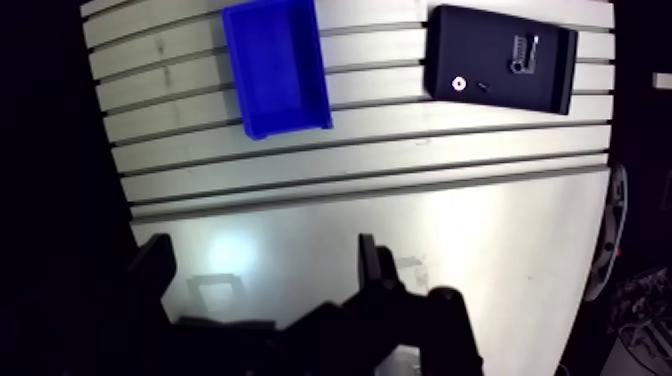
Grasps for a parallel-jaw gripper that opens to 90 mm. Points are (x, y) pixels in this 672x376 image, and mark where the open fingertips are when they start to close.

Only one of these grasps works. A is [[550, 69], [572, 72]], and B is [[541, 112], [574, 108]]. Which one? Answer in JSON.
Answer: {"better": "A", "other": "off_balance"}

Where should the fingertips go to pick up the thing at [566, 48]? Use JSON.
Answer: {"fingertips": [[544, 70], [577, 73]]}

